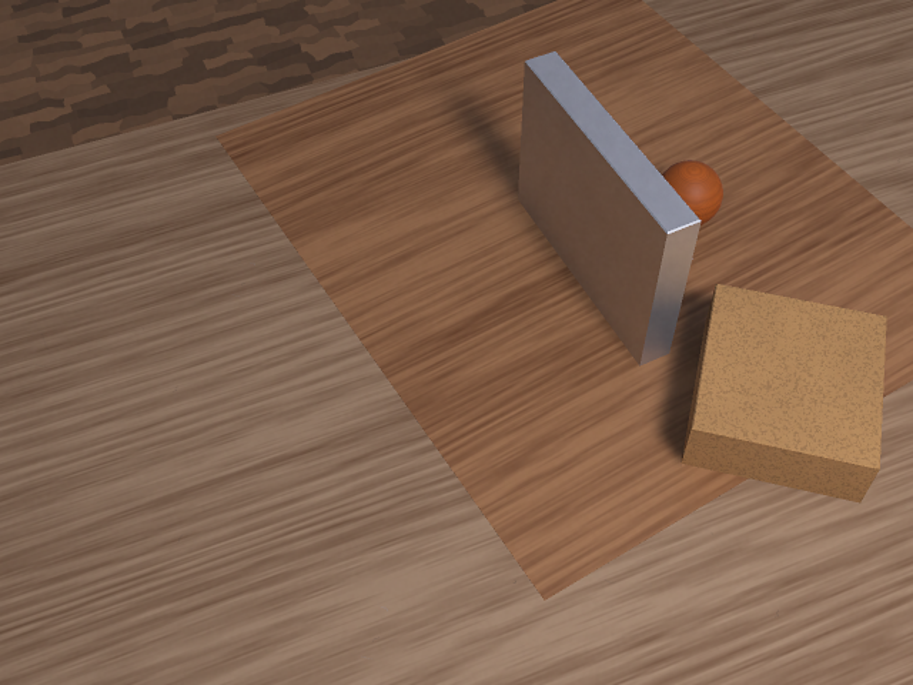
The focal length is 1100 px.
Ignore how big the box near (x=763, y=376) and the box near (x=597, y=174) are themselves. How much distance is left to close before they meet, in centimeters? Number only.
2

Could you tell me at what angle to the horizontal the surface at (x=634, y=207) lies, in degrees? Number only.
89

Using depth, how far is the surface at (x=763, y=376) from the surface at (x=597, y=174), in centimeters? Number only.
14

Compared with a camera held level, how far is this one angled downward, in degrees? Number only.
53

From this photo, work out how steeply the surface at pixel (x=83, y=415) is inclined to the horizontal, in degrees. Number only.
0

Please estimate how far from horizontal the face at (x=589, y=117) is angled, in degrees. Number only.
0

